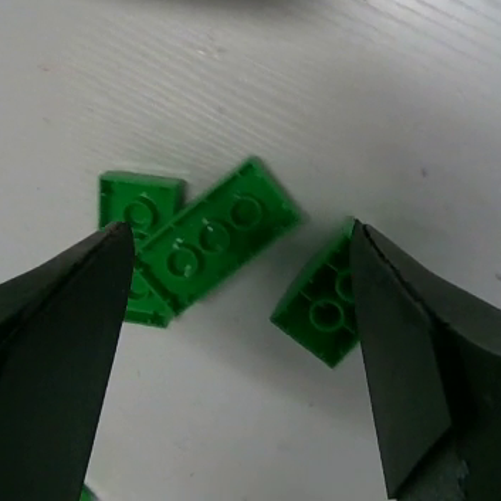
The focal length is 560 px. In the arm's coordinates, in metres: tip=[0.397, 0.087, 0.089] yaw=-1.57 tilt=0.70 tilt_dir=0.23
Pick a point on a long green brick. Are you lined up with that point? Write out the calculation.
Long green brick: at (215, 236)
Going straight down, the gripper lands at: (284, 177)
Offset right in the image ≈ -0.025 m
Offset up in the image ≈ -0.022 m
Image right, in the arm's axes = (cos(yaw), sin(yaw)) = (cos(-1.57), sin(-1.57)) = (0.001, -1.000)
Image up, in the arm's axes = (-sin(yaw), cos(yaw)) = (1.000, 0.001)
Move = offset right × image right + offset up × image up = -0.025 × (0.001, -1.000) + (-0.022) × (1.000, 0.001) = (-0.022, 0.025) m
New position = tip + move = (0.397, 0.087) + (-0.022, 0.025) = (0.375, 0.112) m
Distance to move = √((-0.022)² + 0.025²) = 0.033 m
Lined up (within 0.02 m)? 0.033 ≥ 0.02, so no
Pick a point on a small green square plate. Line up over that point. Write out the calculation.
Small green square plate: at (136, 202)
Going straight down, the gripper lands at: (284, 177)
Offset right in the image ≈ -0.058 m
Offset up in the image ≈ -0.011 m
Image right, in the arm's axes = (cos(yaw), sin(yaw)) = (cos(-1.57), sin(-1.57)) = (0.001, -1.000)
Image up, in the arm's axes = (-sin(yaw), cos(yaw)) = (1.000, 0.001)
Move = offset right × image right + offset up × image up = -0.058 × (0.001, -1.000) + (-0.011) × (1.000, 0.001) = (-0.011, 0.058) m
New position = tip + move = (0.397, 0.087) + (-0.011, 0.058) = (0.386, 0.145) m
Distance to move = √((-0.011)² + 0.058²) = 0.059 m
Lined up before moving (within 0.02 m)? 0.059 ≥ 0.02, so no
